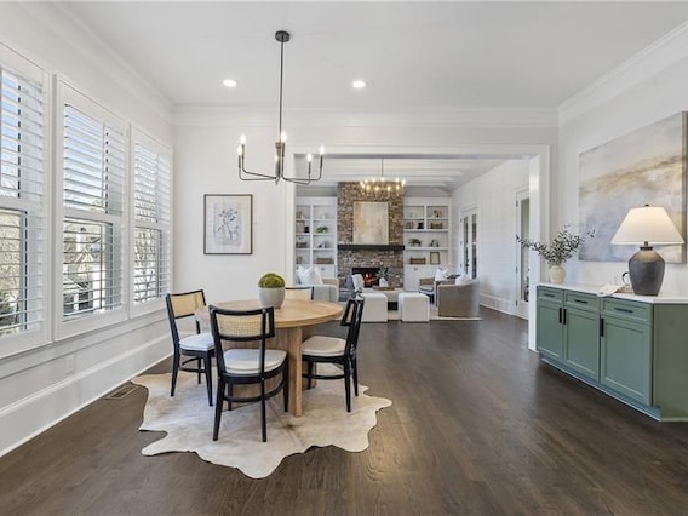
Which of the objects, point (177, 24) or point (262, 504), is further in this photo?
point (177, 24)

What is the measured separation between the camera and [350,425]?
2777mm

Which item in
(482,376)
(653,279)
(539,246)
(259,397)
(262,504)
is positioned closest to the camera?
(262,504)

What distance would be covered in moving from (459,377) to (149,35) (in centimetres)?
415

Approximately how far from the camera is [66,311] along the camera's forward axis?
9.74 ft

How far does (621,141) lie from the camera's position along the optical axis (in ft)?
12.6

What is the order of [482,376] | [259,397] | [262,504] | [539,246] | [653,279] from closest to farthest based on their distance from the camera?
[262,504]
[259,397]
[653,279]
[482,376]
[539,246]

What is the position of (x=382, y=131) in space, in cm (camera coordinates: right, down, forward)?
(48, -159, 496)

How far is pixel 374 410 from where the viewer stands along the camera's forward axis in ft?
10.0

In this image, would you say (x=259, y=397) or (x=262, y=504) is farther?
(x=259, y=397)

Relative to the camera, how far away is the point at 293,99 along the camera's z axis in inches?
181

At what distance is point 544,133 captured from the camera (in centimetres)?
495

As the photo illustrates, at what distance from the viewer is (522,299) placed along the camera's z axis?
7.56 m

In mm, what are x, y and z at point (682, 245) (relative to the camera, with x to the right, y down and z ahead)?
(2710, -101, 3147)

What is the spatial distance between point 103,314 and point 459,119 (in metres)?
4.44

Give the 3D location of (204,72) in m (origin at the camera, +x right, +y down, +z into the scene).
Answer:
(-1.40, -1.86, 3.95)

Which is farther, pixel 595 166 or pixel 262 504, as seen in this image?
pixel 595 166

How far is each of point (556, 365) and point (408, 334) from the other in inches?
86.8

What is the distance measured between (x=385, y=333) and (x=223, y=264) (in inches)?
104

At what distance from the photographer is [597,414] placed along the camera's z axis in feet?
9.85

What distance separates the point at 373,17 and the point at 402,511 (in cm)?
323

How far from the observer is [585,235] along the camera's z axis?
14.3 ft

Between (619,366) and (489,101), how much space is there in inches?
124
